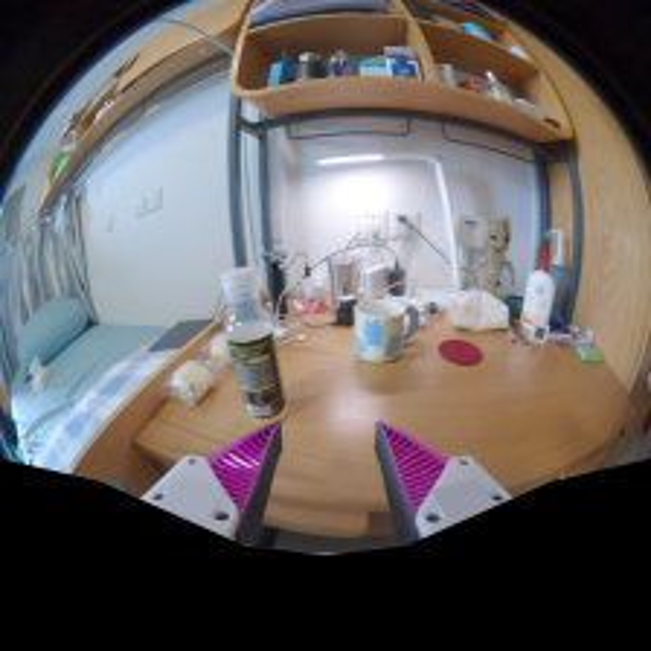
foreground pick, the mug near [382, 329] vs the desk near [437, 408]: The desk
3D dist the desk near [437, 408] to pixel [286, 422]: 21.3 centimeters
estimated depth of the dark-labelled bottle near [254, 358]: 29.2 centimeters
pixel [286, 161] distance from lens: 60.2 centimeters
depth of pixel [515, 382]: 34.6 centimeters
pixel [175, 373] distance from viewpoint: 37.4 centimeters
